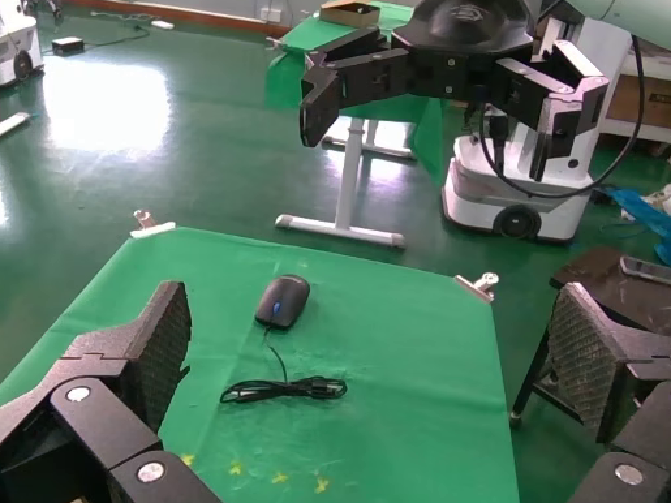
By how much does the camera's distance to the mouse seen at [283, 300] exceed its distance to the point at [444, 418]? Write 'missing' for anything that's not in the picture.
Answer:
Roughly 0.128 m
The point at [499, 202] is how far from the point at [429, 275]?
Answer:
Roughly 1.441 m
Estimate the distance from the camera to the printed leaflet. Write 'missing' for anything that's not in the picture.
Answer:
missing
